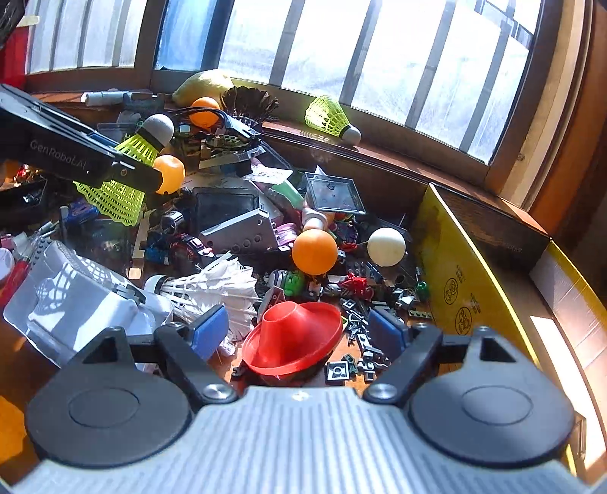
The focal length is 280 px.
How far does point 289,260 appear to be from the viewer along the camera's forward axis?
0.252 meters

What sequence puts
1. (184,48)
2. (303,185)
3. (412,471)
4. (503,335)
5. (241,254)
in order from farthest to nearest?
(184,48) > (303,185) > (241,254) > (503,335) > (412,471)

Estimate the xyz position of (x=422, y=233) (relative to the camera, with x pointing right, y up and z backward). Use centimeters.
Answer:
(16.0, 1.1, -34.6)

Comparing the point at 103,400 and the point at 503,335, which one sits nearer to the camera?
the point at 103,400

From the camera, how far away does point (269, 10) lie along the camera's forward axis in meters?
0.337

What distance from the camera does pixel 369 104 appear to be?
0.419m

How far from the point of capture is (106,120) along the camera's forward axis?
0.327m

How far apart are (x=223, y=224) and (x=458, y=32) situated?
48.1 centimetres

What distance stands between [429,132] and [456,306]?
0.331 meters

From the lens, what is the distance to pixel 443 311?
26.2 cm

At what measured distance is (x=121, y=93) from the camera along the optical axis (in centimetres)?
31.5

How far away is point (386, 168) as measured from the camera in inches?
14.37

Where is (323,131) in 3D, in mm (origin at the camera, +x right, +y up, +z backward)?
(33, 165, -402)

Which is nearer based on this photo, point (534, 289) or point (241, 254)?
point (241, 254)

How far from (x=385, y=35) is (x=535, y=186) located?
0.456 m

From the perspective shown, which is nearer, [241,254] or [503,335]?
[503,335]

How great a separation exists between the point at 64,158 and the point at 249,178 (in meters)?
0.190

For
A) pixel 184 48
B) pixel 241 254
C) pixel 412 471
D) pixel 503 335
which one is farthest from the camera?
pixel 184 48

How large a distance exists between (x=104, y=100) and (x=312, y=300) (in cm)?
39.2

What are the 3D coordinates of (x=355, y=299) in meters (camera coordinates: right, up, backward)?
(0.052, -0.055, -0.264)

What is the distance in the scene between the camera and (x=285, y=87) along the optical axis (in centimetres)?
41.2

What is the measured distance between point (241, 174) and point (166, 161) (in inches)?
3.04

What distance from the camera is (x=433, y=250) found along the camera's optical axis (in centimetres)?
30.9
